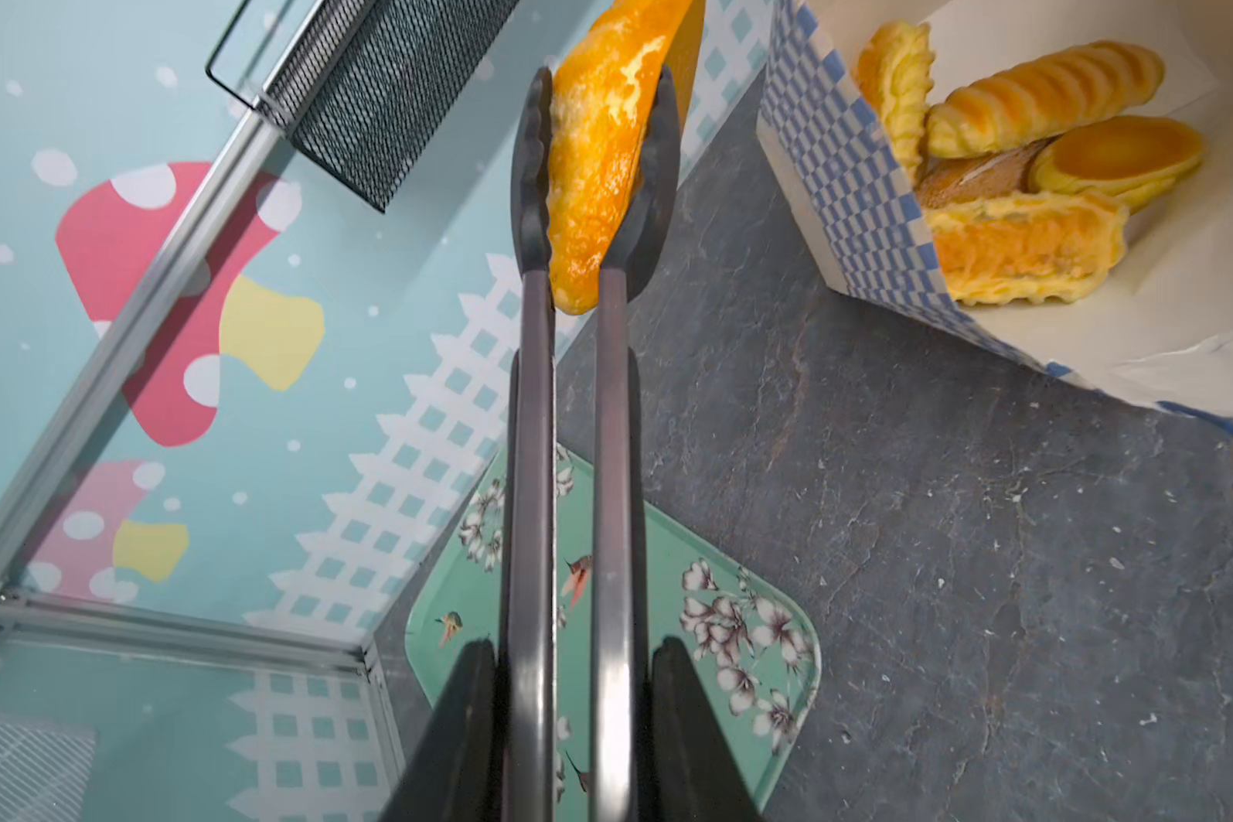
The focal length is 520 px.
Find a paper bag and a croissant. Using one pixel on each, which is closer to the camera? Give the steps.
Paper bag: pixel (1152, 332), depth ≈ 29.6 cm
Croissant: pixel (1074, 87), depth ≈ 32.9 cm
Comparison: 29.6 < 32.9
Closer: paper bag
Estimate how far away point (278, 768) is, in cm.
59.2
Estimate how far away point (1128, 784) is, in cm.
26.9
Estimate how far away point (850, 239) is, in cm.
32.5
